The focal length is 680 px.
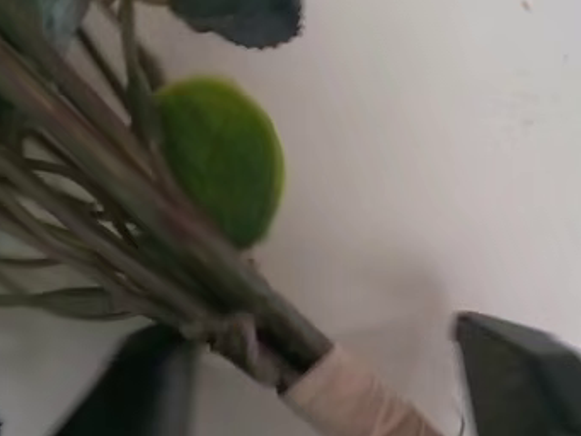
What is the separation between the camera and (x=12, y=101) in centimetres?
9.0

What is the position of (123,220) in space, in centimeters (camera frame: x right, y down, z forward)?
(-2.3, 0.0, 9.4)

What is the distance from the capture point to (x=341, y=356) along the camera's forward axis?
0.295 ft

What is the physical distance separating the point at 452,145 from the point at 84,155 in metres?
0.064

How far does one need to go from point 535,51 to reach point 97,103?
0.261 ft

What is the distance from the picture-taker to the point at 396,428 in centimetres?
8.8

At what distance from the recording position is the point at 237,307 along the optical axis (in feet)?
0.302

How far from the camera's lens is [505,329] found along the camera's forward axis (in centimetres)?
9.8

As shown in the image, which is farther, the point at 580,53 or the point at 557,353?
the point at 580,53

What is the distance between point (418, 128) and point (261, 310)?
4.8 cm

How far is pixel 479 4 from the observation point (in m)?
0.127

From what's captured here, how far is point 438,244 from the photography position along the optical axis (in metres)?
0.117

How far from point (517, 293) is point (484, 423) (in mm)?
29

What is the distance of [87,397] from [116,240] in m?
0.023

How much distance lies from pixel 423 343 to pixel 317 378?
0.031 meters

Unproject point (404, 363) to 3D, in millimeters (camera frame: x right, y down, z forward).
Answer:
(19, 24, 110)

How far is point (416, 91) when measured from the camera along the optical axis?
12.2cm

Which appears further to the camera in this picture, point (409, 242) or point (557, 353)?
point (409, 242)

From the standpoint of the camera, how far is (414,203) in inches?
4.64

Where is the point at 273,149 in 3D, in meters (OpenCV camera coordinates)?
(-0.003, -0.010, 0.103)
